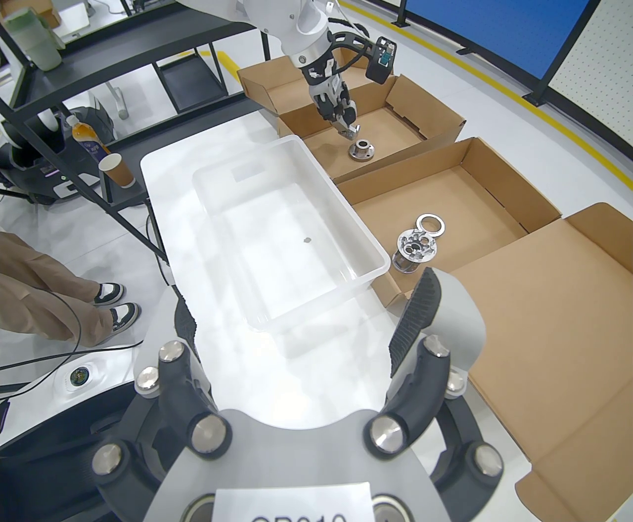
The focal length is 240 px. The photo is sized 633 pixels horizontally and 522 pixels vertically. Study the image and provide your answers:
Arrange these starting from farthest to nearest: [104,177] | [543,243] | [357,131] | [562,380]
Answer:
1. [104,177]
2. [357,131]
3. [543,243]
4. [562,380]

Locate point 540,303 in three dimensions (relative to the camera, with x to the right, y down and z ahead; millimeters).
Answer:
(283, 53, 276)

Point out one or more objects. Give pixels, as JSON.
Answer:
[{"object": "clear plastic tray", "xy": [367, 246]}]

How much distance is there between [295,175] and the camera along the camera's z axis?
1.587 feet

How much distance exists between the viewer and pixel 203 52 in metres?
2.320

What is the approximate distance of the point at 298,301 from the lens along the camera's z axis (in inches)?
14.81

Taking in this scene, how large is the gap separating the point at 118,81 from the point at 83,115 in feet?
4.051

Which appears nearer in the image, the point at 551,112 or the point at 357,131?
the point at 357,131

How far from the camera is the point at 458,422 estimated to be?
0.071 m

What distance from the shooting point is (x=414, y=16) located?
204.0 centimetres

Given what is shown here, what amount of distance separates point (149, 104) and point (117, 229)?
1.295m

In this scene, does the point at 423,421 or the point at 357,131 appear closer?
the point at 423,421

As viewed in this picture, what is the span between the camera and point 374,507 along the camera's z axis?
46 millimetres

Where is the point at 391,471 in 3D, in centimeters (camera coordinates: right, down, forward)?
(1.8, 4.7, 5.1)

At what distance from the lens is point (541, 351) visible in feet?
0.813

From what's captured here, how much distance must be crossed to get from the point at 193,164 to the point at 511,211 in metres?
0.675

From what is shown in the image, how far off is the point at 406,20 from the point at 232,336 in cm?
321.4

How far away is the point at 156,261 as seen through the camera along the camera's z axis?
1.173 m
